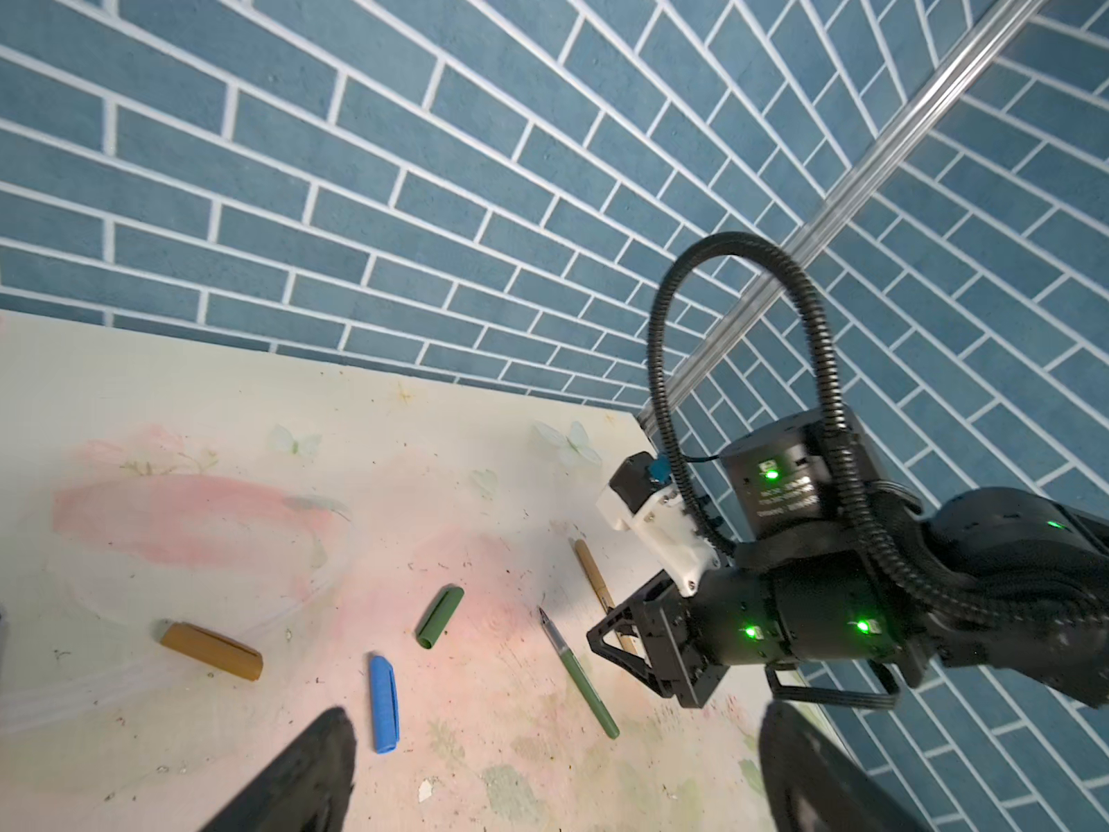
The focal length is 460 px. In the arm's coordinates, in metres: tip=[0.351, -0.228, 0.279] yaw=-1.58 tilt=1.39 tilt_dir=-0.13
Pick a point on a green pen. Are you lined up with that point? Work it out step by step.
Green pen: at (550, 628)
Going straight down, the gripper lands: below the image
Error right in the image ≈ 0.167 m
Error up in the image ≈ 0.212 m
Image right, in the arm's axes = (cos(yaw), sin(yaw)) = (cos(-1.58), sin(-1.58)) = (-0.009, -1.000)
Image up, in the arm's axes = (-sin(yaw), cos(yaw)) = (1.000, -0.009)
Move = error right × image right + error up × image up = 0.167 × (-0.009, -1.000) + 0.212 × (1.000, -0.009) = (0.210, -0.169) m
Target = tip + move = (0.351, -0.228) + (0.210, -0.169) = (0.561, -0.397) m
Length of the move = √(0.210² + (-0.169)²) = 0.270 m
Lined up (within 0.02 m)? 0.270 ≥ 0.02, so no
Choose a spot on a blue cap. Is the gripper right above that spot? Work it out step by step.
Blue cap: at (379, 668)
Going straight down, the gripper lands: below the image
Error right in the image ≈ 0.019 m
Error up in the image ≈ 0.133 m
Image right, in the arm's axes = (cos(yaw), sin(yaw)) = (cos(-1.58), sin(-1.58)) = (-0.009, -1.000)
Image up, in the arm's axes = (-sin(yaw), cos(yaw)) = (1.000, -0.009)
Move = error right × image right + error up × image up = 0.019 × (-0.009, -1.000) + 0.133 × (1.000, -0.009) = (0.133, -0.020) m
Target = tip + move = (0.351, -0.228) + (0.133, -0.020) = (0.484, -0.248) m
Length of the move = √(0.133² + (-0.020)²) = 0.134 m
Lined up (within 0.02 m)? 0.134 ≥ 0.02, so no
